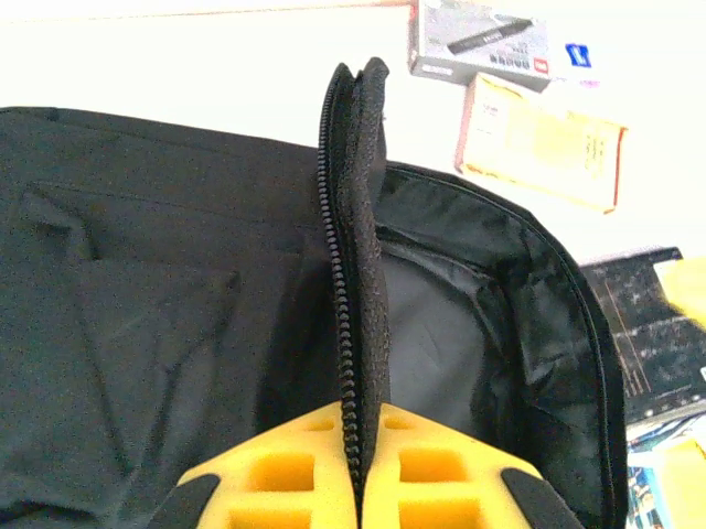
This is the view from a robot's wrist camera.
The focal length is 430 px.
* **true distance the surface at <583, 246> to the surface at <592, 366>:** 205 mm.
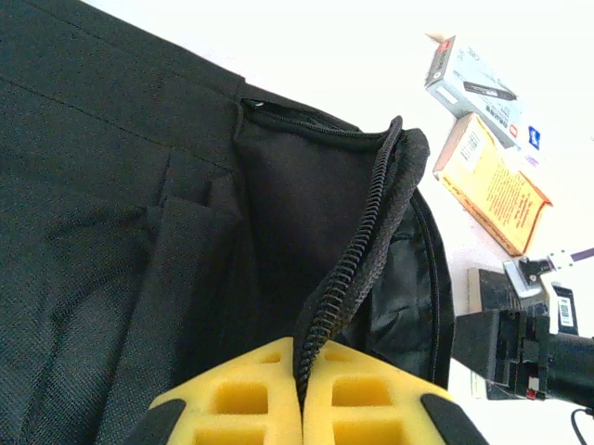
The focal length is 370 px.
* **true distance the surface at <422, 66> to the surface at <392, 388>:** 499 mm.
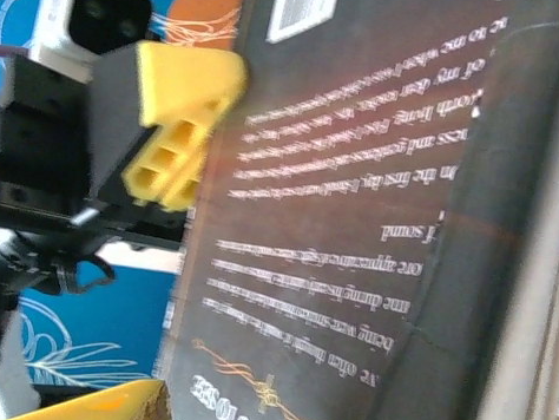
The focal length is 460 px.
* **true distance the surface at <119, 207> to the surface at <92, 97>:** 44 mm.
